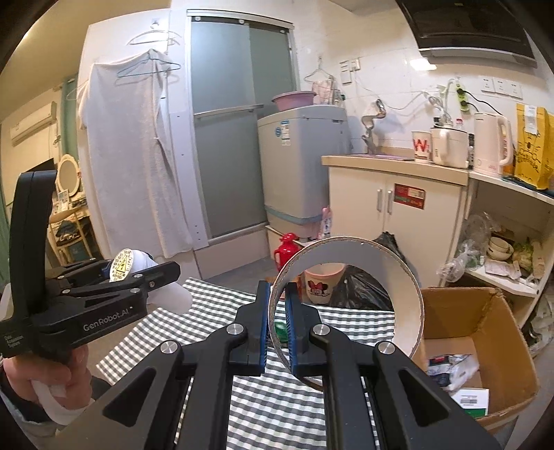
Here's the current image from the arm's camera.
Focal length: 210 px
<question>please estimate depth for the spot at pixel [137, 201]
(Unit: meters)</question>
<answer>1.052 m.</answer>
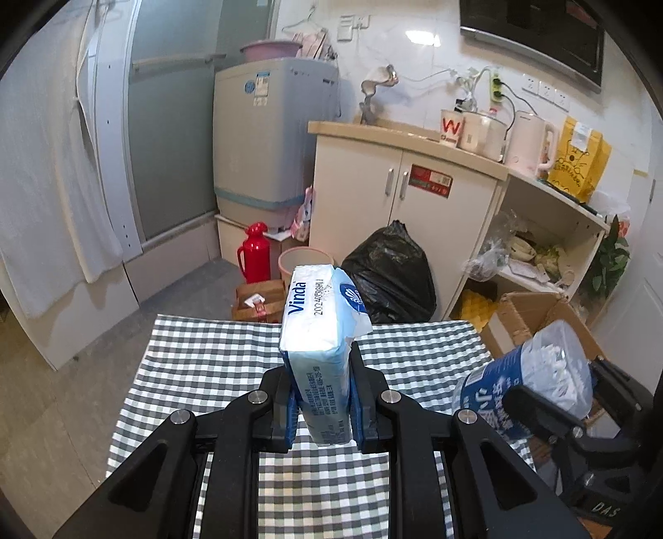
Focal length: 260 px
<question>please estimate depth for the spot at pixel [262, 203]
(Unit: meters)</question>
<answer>1.058 m.</answer>
